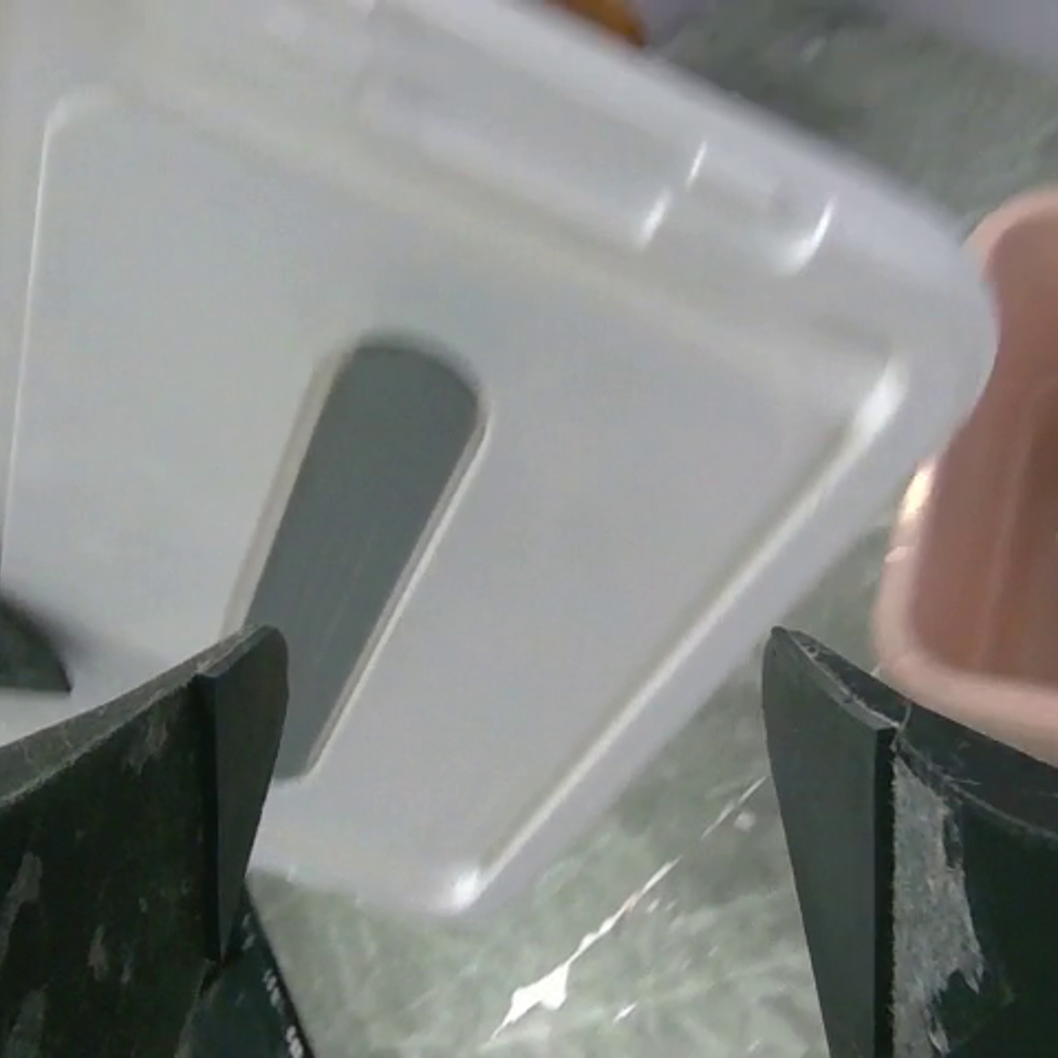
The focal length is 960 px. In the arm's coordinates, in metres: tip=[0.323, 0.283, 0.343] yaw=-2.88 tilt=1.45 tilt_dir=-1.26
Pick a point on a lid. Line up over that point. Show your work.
Lid: pixel (417, 351)
Where the gripper would land: (895, 951)
Error right in the picture ~ -0.023 m
Error up in the picture ~ 0.067 m
Picture right, in the arm's axes = (cos(yaw), sin(yaw)) = (cos(-2.88), sin(-2.88)) = (-0.966, -0.259)
Picture up, in the arm's axes = (-sin(yaw), cos(yaw)) = (0.259, -0.966)
Move = error right * picture right + error up * picture up = -0.023 * (-0.966, -0.259) + 0.067 * (0.259, -0.966) = (0.040, -0.059) m
New position = tip + move = (0.323, 0.283) + (0.040, -0.059) = (0.363, 0.224) m
Distance to move = sqrt(0.040**2 + (-0.059)**2) = 0.071 m
Lined up before the move (within 0.02 m)? 0.071 >= 0.02, so no
